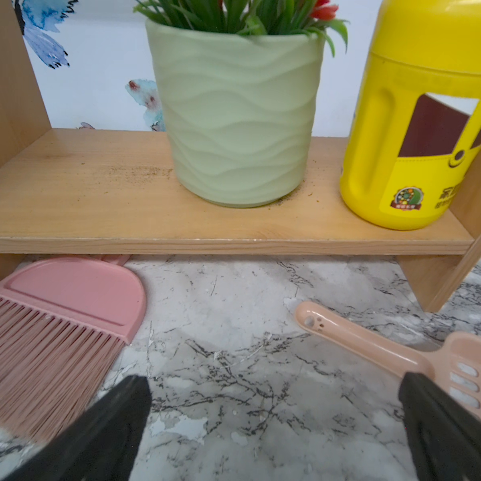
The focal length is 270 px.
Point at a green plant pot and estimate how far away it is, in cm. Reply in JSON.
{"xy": [237, 85], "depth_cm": 13.4}
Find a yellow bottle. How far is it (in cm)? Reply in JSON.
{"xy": [450, 51], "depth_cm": 11.7}
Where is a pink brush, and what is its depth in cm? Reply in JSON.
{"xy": [17, 364], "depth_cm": 16.7}
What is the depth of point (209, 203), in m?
0.188
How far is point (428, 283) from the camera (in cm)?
22.0
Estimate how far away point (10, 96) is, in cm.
21.3
